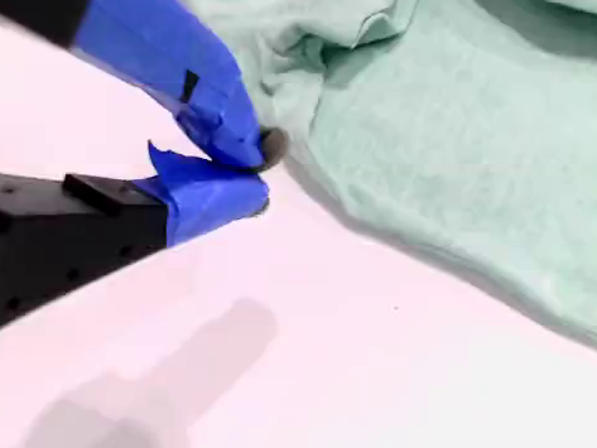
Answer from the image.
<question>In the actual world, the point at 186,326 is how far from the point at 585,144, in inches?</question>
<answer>Somewhere around 5.8 inches.</answer>
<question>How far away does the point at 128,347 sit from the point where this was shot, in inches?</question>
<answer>Depth: 6.5 inches.</answer>
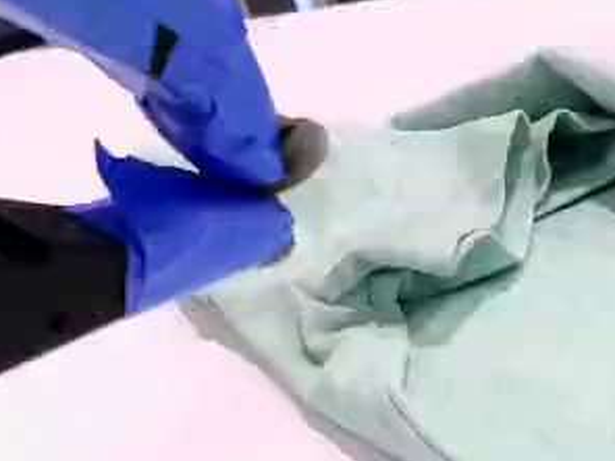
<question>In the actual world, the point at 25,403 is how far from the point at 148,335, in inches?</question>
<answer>Somewhere around 1.4 inches.</answer>
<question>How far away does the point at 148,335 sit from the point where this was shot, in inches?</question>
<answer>Depth: 9.6 inches.</answer>
